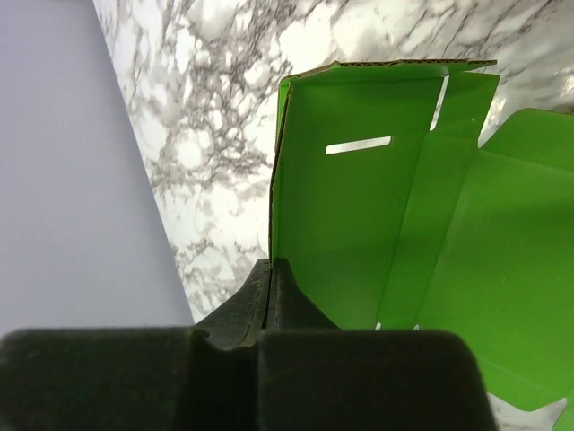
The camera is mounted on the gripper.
Out of pixel [416, 373] and pixel [352, 21], the one further from the camera is pixel [352, 21].
The camera is separated from pixel [168, 161] by 53.1 centimetres.
Checking pixel [13, 162] against pixel [364, 368], the one with less depth is pixel [364, 368].
From the look of it, pixel [323, 91] is 13.1 centimetres from the camera.
From the viewpoint of this photo, pixel [526, 231] is 17.3 centimetres away.
